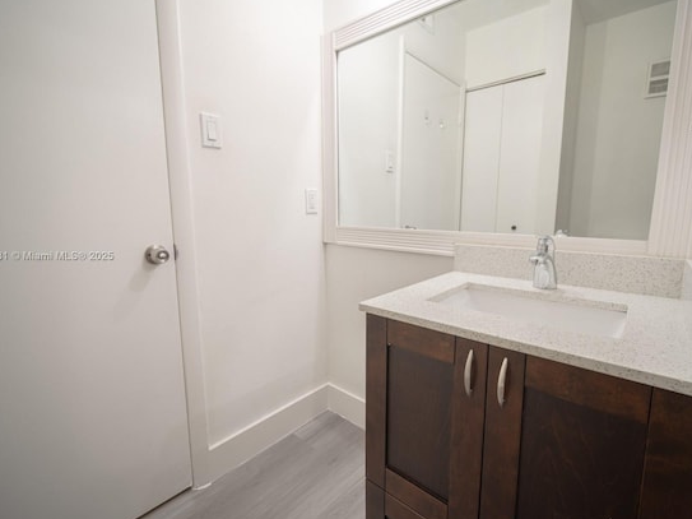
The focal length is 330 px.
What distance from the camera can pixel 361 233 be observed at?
1.60m

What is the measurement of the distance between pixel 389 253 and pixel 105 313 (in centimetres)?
108

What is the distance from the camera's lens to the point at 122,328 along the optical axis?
1117 mm

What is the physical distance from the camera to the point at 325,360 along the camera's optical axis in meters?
1.86

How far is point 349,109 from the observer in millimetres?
1643

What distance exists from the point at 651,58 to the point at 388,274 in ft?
3.68

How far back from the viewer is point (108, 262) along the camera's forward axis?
3.51 feet

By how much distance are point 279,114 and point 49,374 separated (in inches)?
48.3

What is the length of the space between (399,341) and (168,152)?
100 centimetres

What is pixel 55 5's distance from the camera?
3.03 feet

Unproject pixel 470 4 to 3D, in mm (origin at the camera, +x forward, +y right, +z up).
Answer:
(1240, 482, 977)

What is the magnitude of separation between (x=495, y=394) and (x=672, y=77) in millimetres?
976

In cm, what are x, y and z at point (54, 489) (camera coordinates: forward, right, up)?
(103, -87, -69)

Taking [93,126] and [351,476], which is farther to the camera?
[351,476]

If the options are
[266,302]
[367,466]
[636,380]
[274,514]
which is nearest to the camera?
[636,380]

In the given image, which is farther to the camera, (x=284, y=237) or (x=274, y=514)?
(x=284, y=237)

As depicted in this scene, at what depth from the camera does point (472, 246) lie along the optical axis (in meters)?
1.22

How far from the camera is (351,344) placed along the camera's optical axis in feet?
5.69

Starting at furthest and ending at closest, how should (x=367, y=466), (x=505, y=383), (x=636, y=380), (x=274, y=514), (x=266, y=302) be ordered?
(x=266, y=302)
(x=274, y=514)
(x=367, y=466)
(x=505, y=383)
(x=636, y=380)

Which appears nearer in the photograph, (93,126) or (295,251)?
(93,126)

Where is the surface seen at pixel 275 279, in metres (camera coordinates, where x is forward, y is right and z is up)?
(1.56, -0.32, -0.10)

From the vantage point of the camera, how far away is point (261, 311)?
151cm

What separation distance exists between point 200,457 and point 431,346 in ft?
3.69
